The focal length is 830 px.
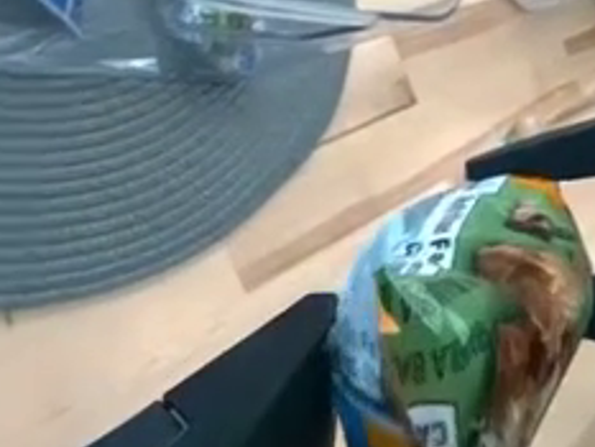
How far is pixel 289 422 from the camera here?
8.0cm

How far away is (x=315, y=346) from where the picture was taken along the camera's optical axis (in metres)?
0.091

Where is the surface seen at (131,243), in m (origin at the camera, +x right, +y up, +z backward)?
(-0.060, -0.007, -0.321)

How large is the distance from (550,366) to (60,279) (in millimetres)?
230

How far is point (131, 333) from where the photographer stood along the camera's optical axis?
12.42 inches

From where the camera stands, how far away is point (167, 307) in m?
0.328

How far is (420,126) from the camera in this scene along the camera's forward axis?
1.467 ft

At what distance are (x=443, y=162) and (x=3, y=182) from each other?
0.793ft

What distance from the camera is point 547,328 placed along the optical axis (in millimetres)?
99

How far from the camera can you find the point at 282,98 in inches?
15.13

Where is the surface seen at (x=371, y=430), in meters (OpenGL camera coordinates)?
(0.009, -0.023, -0.095)

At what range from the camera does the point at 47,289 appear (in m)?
0.298

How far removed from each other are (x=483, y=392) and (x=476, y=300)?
0.011 m

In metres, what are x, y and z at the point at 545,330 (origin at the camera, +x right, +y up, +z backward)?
(0.030, -0.013, -0.099)

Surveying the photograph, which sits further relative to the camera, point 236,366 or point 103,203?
point 103,203

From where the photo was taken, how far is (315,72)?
0.401 m

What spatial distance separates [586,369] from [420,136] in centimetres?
19.4

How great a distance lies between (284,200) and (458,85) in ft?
0.524

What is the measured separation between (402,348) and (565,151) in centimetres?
7.5
